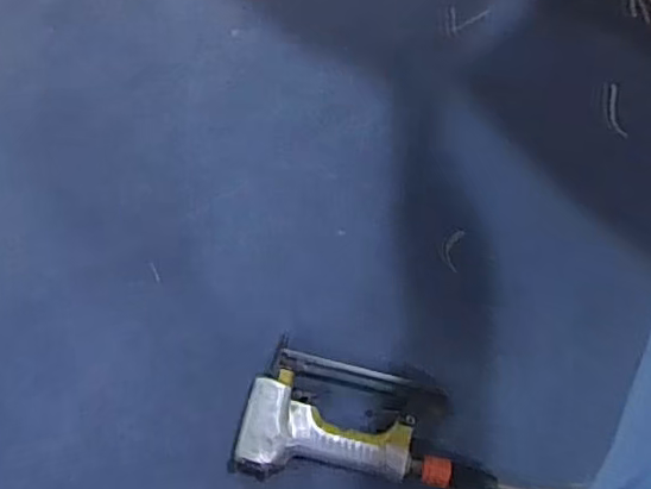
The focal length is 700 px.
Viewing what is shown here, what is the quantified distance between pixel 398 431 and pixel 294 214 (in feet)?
0.818

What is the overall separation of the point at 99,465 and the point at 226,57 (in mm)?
465

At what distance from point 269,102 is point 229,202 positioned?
0.119 meters

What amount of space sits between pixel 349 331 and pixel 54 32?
0.498 meters

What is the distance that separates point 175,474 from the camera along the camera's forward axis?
0.727 meters

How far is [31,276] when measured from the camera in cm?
76.9

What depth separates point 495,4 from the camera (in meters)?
0.845

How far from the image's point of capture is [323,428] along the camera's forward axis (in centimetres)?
70.0

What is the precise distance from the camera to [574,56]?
808 mm

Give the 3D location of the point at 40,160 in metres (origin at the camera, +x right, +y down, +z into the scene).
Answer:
(-0.323, -0.096, 0.797)

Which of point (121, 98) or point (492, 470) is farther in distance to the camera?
point (121, 98)

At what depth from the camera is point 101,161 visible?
2.595ft

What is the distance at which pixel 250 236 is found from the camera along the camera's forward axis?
75.9 centimetres

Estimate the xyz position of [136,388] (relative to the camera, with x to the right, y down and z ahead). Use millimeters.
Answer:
(-203, 154, 747)

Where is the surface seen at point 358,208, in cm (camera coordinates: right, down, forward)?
(3.5, -3.8, 75.4)

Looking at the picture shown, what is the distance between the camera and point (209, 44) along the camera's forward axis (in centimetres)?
80.5

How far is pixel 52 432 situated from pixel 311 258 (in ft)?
1.088

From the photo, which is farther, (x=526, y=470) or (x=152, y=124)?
(x=152, y=124)

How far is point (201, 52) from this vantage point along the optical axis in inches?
31.66

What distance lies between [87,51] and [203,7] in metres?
0.146

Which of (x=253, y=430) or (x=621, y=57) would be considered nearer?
(x=253, y=430)
